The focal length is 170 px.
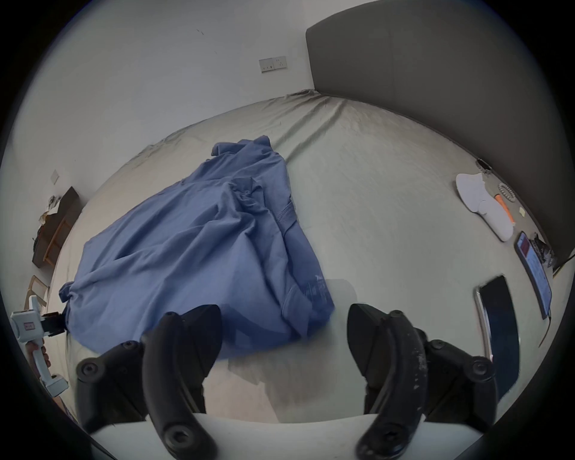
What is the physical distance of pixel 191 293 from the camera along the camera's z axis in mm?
165

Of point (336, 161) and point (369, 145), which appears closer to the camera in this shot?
point (336, 161)

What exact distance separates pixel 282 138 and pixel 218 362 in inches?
16.67

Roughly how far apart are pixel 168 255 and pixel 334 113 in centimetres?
58.6

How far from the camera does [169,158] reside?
49.8 cm

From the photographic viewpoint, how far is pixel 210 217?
0.743 feet

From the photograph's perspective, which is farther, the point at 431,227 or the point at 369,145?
the point at 369,145

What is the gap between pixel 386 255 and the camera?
152 mm

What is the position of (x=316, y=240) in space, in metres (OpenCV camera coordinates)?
(0.031, 0.010, 0.178)

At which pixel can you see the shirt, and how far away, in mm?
(193, 249), 189 mm

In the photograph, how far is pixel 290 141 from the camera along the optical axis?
34.7 cm

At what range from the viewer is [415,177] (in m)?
0.216

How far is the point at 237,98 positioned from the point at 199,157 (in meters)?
0.817

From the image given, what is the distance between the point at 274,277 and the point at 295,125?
1.379ft

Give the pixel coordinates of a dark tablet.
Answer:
[500, 329]

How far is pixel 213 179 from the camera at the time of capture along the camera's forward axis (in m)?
0.288

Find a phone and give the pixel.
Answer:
(532, 273)

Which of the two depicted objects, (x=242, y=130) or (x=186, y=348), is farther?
(x=242, y=130)

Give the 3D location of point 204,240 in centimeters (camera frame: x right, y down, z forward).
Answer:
(-10.2, 1.3, 19.4)

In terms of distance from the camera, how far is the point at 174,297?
0.164 metres
